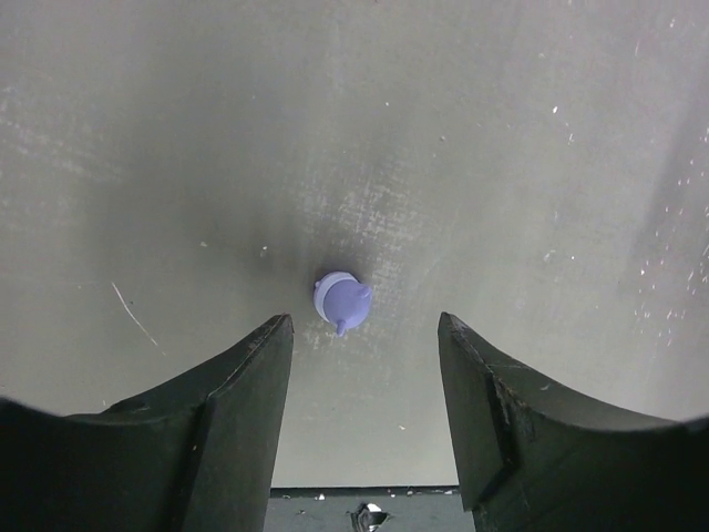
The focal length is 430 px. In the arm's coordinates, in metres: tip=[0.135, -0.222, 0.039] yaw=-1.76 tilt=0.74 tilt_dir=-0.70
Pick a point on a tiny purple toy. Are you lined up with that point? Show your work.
Tiny purple toy: pixel (340, 298)
Where the gripper would land if it went straight down: (355, 315)
Gap right in the picture: about -0.004 m
Gap up in the picture: about 0.006 m
Picture right, in the arm's axes = (cos(yaw), sin(yaw)) = (cos(-1.76), sin(-1.76)) = (-0.188, -0.982)
Picture up, in the arm's axes = (-sin(yaw), cos(yaw)) = (0.982, -0.188)
Move = gap right * picture right + gap up * picture up = -0.004 * (-0.188, -0.982) + 0.006 * (0.982, -0.188) = (0.007, 0.003) m
New position = tip + move = (0.135, -0.222) + (0.007, 0.003) = (0.142, -0.219) m
Length of the move = sqrt(0.007^2 + 0.003^2) = 0.008 m
Lined up (within 0.02 m)? 0.008 < 0.02, so yes
